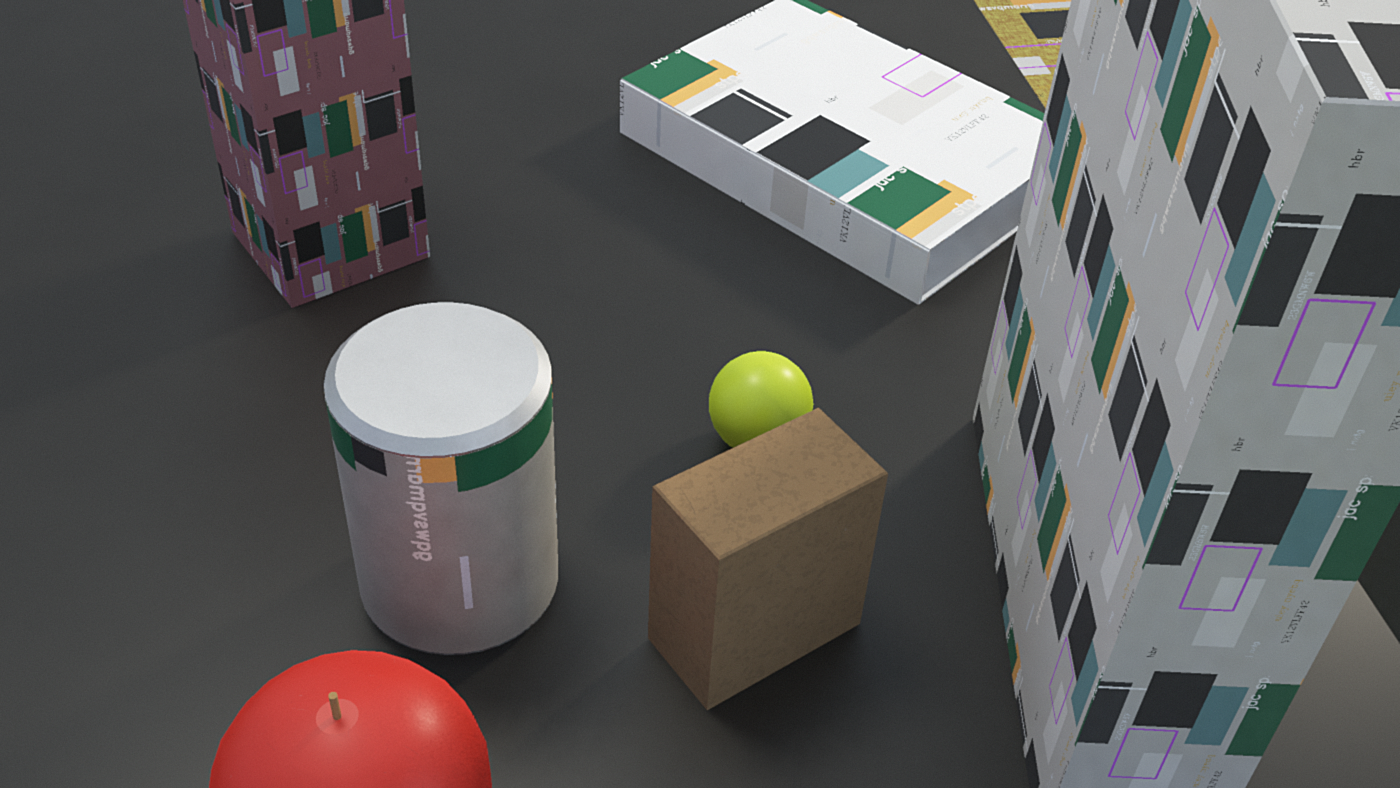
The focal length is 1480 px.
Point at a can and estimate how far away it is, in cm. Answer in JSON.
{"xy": [447, 474], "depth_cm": 46.8}
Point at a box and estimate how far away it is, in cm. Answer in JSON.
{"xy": [762, 554], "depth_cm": 48.1}
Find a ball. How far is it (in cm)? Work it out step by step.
Location: (757, 396)
Edge pixels: (710, 414), (801, 371)
Span in pixels = sqrt((801 - 710)**2 + (414 - 371)**2) = 101 px
True span ~ 4.1 cm
Depth = focal length * true span / span in pixels = 1480 * 4.1 / 101 = 60.1 cm
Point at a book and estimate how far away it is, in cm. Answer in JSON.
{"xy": [843, 140], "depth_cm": 73.4}
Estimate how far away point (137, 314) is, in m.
0.665
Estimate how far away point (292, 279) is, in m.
0.662
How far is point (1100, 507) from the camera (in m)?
0.437
